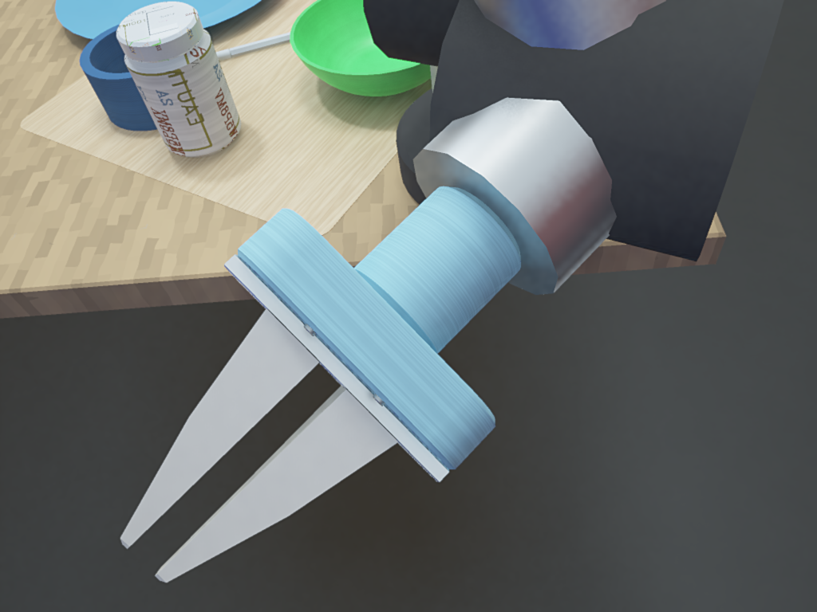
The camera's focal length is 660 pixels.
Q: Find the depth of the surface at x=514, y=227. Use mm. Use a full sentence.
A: In this image, the depth of the surface at x=514, y=227 is roughly 238 millimetres.
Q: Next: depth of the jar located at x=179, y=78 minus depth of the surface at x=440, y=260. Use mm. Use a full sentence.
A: The distance from the camera to the jar located at x=179, y=78 exceeds that to the surface at x=440, y=260 by 218 millimetres.
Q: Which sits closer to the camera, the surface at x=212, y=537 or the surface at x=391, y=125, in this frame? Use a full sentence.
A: Measured from the camera, the closer of the surface at x=212, y=537 and the surface at x=391, y=125 is the surface at x=212, y=537.
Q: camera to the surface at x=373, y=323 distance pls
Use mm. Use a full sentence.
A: Looking through the camera, the surface at x=373, y=323 is about 224 millimetres away.
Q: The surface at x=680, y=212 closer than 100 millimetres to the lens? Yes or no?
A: No
